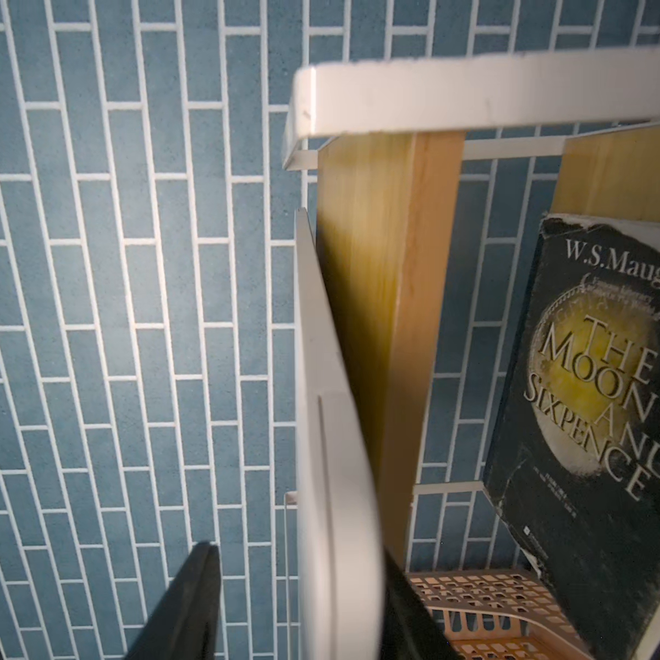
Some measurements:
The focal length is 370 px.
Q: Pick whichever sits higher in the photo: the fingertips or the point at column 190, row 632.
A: the fingertips
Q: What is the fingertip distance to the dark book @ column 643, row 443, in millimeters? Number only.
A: 212
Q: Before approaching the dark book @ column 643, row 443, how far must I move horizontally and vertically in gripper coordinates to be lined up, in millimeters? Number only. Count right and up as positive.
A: [188, -41]
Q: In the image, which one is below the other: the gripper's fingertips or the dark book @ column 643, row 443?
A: the gripper's fingertips
